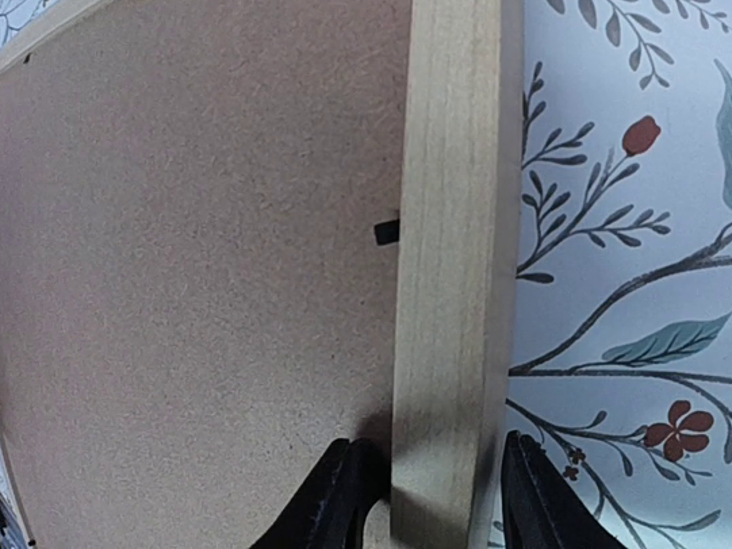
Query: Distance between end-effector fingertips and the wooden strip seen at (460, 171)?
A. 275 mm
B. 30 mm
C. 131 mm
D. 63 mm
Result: D. 63 mm
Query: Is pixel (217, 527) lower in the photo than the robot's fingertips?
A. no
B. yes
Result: B. yes
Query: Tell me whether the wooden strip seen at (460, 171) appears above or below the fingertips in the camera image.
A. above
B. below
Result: A. above
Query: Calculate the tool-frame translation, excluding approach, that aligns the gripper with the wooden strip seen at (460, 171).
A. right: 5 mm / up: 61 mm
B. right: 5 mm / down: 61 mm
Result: A. right: 5 mm / up: 61 mm
